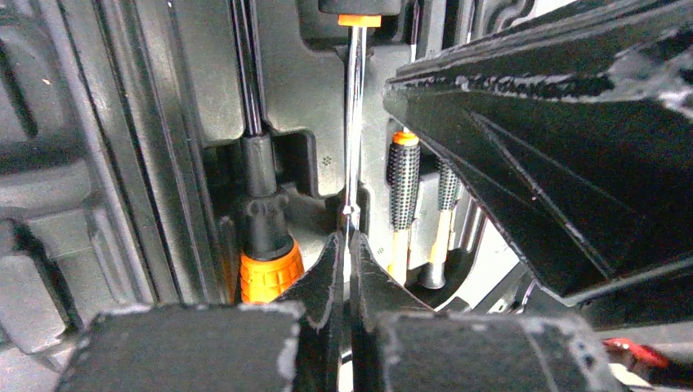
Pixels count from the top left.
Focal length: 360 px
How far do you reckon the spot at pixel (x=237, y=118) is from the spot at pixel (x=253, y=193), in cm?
2.5 cm

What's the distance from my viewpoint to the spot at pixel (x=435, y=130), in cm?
10.8 cm

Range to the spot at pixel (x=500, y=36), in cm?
8.2 cm

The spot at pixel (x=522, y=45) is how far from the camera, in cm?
7.4 cm

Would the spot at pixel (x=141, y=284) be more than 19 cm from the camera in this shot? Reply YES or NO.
NO

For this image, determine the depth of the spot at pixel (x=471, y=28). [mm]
143 mm

